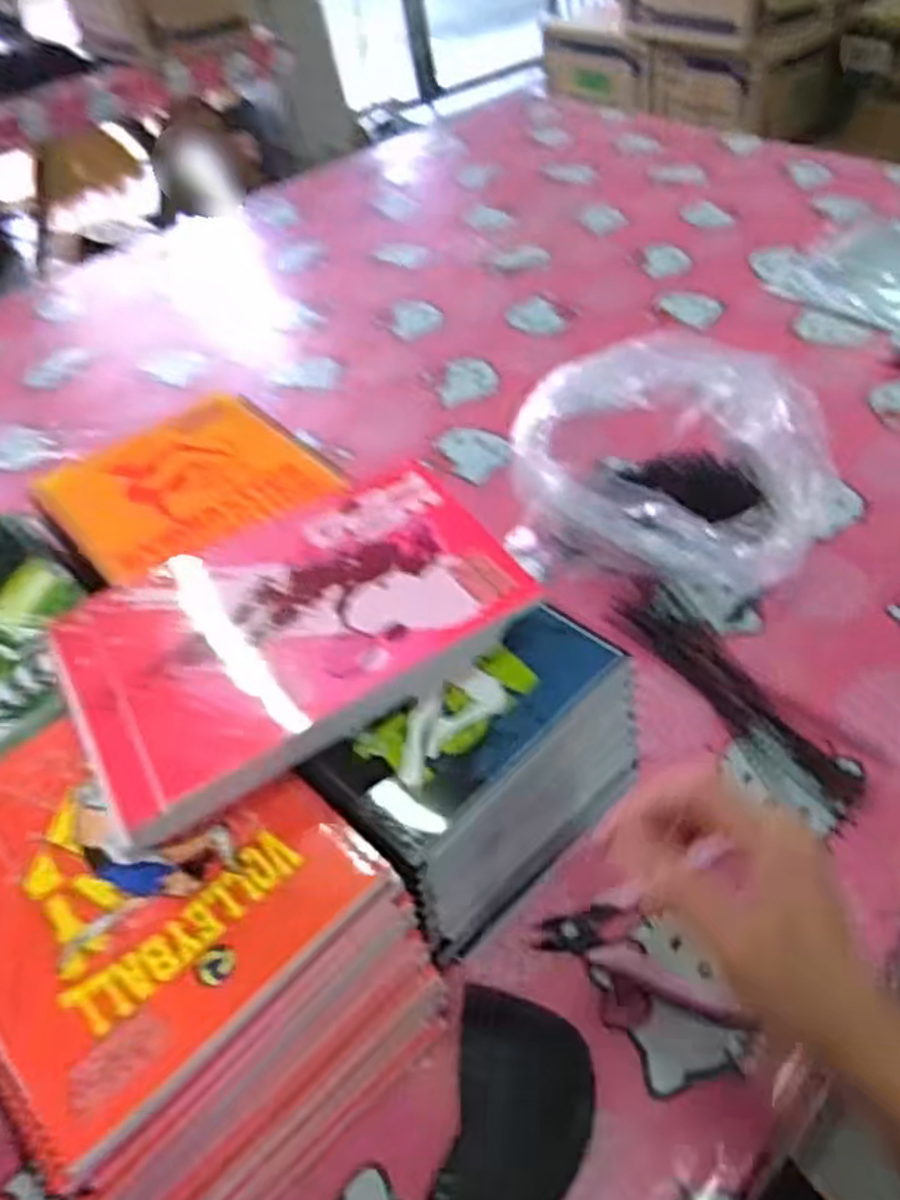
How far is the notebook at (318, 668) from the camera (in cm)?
45.1
